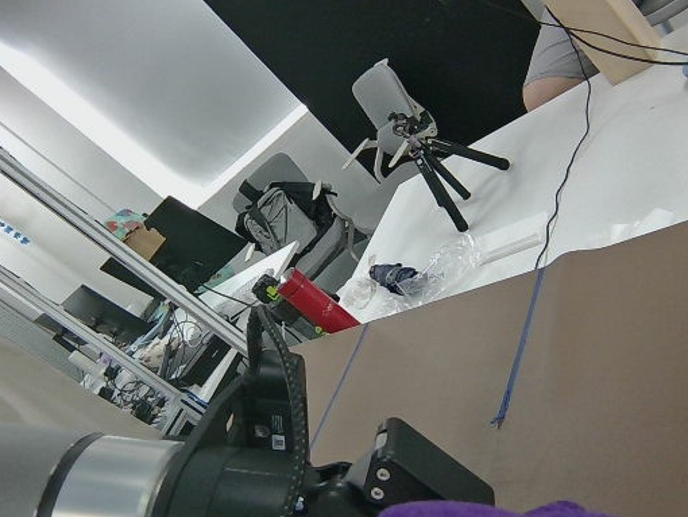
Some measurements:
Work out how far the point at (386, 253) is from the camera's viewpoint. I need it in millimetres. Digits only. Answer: 1568
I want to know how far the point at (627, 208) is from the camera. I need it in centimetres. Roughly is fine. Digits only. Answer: 97
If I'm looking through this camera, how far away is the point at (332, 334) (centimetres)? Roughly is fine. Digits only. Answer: 126
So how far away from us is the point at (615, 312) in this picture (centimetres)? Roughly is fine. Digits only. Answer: 71
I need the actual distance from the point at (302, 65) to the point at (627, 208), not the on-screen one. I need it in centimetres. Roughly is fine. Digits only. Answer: 224
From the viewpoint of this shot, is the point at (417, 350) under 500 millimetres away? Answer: No
